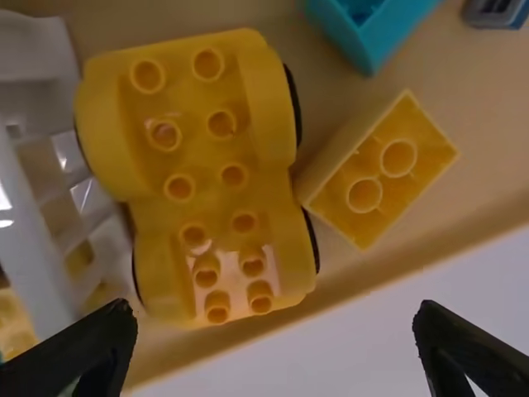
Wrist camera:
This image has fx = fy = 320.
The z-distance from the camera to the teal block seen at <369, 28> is 0.092 meters.
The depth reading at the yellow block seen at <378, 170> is 0.106 meters.
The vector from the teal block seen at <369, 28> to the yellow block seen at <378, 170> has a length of 0.043 meters.
